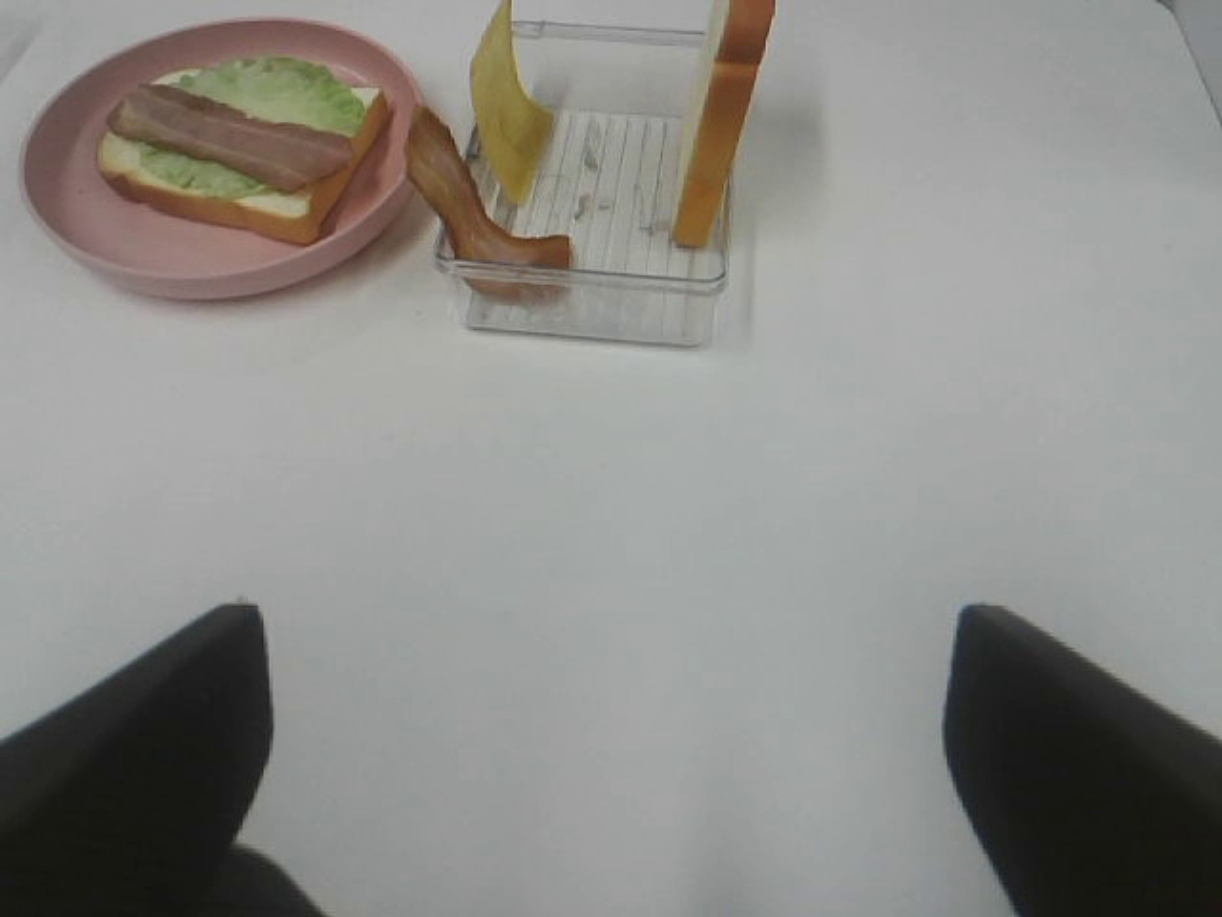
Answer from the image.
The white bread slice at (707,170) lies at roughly 447 mm from the camera.
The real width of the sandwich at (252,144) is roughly 127 mm.
